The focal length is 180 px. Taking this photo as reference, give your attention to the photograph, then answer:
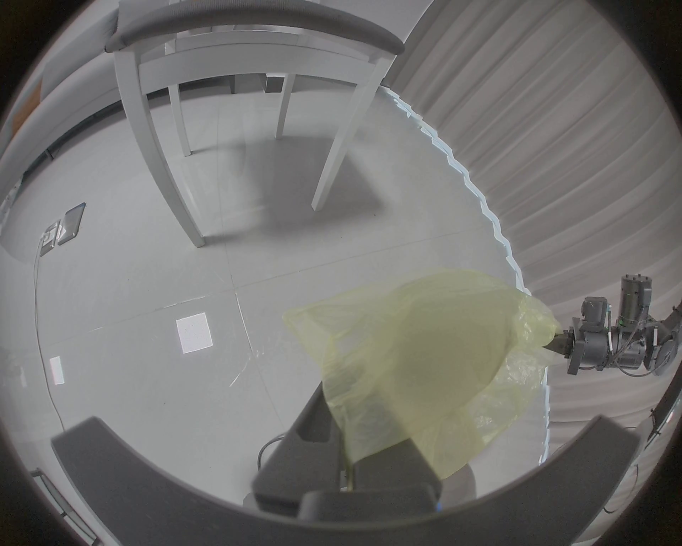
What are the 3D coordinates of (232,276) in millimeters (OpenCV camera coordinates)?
(-255, 4, 389)

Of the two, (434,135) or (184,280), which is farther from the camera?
(434,135)

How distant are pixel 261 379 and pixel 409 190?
856 millimetres

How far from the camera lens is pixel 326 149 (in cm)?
65.3

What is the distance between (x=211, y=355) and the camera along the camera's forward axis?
31.9 centimetres

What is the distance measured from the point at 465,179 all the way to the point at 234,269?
153.5 centimetres

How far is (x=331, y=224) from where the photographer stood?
1.741ft

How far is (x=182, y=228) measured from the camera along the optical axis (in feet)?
1.220

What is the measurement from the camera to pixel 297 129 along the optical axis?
64.3 cm

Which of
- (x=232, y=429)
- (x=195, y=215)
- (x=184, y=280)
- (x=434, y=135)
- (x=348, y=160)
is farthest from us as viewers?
(x=434, y=135)

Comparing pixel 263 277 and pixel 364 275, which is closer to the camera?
pixel 263 277

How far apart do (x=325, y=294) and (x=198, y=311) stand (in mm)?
299

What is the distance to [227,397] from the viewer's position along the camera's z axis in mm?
301

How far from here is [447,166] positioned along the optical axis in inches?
42.02

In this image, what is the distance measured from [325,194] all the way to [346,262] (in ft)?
0.630

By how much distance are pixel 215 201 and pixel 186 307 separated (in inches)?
11.50

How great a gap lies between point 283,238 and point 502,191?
1397 mm

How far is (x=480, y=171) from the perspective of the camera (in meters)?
1.002

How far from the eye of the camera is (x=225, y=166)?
47.2cm

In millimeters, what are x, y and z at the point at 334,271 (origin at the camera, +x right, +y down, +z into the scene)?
(-20, -6, 485)

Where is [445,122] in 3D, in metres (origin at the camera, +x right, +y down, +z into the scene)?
(0.811, -1.196, 1.070)

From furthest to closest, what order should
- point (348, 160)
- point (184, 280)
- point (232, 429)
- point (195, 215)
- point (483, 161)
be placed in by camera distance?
1. point (483, 161)
2. point (348, 160)
3. point (195, 215)
4. point (184, 280)
5. point (232, 429)

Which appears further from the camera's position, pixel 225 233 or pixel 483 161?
pixel 483 161
